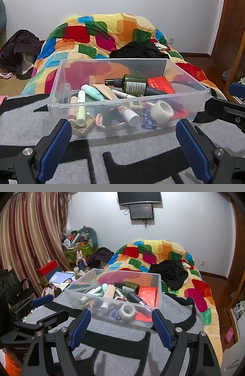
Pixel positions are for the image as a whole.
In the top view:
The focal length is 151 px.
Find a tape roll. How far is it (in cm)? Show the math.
Position in the image: (162, 111)
Edges: (154, 120), (169, 105)
Size in pixels = sqrt((169 - 154)^2 + (120 - 105)^2) = 21 px
True size ≈ 3.3 cm
Depth = focal length * true size / size in pixels = 151 * 3.3 / 21 = 23.7 cm
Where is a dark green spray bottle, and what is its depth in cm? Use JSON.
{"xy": [132, 82], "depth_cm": 31.9}
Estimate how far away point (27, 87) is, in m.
0.478
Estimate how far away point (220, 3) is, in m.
1.830
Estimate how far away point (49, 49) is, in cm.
72.7
